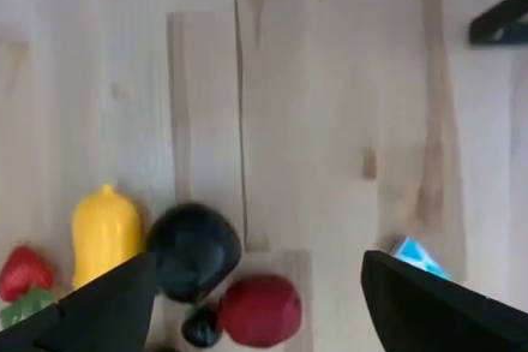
In photo terms, if a rope tied to the yellow fruit @ column 106, row 216 is pulled leftwards, does the yellow fruit @ column 106, row 216 move toward the centre or away from the centre?
Answer:
away from the centre
If someone wants the gripper to touch the yellow fruit @ column 106, row 216, which way, right or left, should they move it in the camera's view?
Answer:
left
